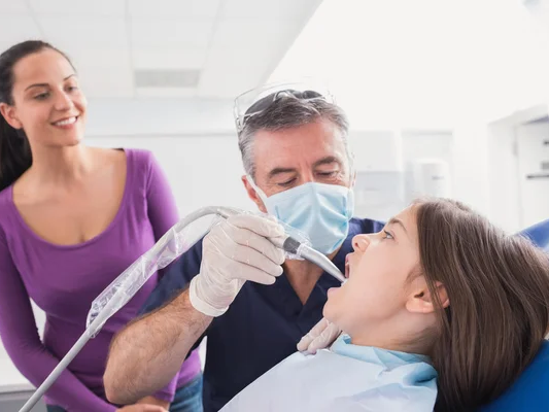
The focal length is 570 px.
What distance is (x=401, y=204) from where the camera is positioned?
3.05 m

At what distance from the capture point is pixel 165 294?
132cm

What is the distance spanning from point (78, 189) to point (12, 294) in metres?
0.34

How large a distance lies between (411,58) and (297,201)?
3967 millimetres

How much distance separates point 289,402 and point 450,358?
11.3 inches

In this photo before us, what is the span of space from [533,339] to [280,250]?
0.44 metres

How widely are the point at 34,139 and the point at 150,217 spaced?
1.27 feet

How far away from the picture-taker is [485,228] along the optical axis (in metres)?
0.99

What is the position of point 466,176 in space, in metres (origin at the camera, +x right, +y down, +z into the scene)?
(1.43, -0.22, 4.23)

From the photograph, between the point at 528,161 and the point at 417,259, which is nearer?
the point at 417,259

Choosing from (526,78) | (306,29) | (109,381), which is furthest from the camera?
(306,29)

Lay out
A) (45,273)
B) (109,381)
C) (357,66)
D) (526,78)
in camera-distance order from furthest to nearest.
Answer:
(357,66)
(526,78)
(45,273)
(109,381)

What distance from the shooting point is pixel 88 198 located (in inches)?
63.8

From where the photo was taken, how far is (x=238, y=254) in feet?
3.34

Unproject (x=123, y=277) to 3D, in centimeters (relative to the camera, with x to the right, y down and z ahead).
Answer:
(-29, 14, 108)

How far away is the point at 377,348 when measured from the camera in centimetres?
102

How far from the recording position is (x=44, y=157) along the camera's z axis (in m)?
1.60

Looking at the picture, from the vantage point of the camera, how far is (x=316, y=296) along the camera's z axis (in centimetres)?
130

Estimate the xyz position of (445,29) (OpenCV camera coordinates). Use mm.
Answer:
(1275, -1318, 4223)

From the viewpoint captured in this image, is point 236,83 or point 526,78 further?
point 236,83

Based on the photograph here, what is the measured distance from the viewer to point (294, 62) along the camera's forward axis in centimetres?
540

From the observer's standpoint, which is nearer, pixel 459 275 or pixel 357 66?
pixel 459 275

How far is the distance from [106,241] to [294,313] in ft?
1.93
